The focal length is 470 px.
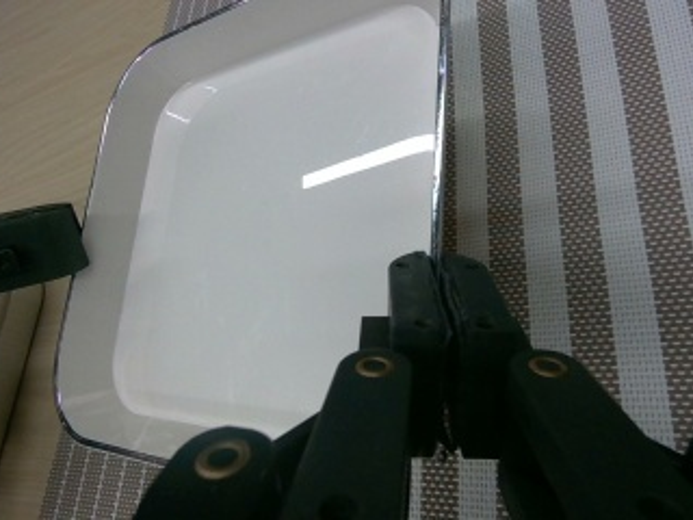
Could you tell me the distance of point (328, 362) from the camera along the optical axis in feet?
0.42

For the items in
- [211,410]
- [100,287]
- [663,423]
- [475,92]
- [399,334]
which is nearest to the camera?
[399,334]

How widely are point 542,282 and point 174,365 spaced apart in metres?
0.13

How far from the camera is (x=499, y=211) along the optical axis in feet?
0.50

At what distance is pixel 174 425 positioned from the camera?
160mm

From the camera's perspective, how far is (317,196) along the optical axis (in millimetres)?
159

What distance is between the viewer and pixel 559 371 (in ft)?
0.21

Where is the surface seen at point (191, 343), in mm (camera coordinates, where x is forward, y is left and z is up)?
(170, 53, -29)

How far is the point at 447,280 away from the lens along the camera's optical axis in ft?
0.29

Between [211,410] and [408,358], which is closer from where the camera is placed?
[408,358]

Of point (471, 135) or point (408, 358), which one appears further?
point (471, 135)

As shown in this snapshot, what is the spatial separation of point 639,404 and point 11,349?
289mm

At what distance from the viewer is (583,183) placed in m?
0.14

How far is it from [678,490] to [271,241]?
13.7 centimetres

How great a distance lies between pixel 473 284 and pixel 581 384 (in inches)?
1.09

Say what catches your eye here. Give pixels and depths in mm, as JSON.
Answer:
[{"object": "plate", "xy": [282, 217], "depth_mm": 165}]

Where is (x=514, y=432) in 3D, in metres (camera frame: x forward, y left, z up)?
(0.067, -0.025, -0.025)

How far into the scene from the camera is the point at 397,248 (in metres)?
0.13
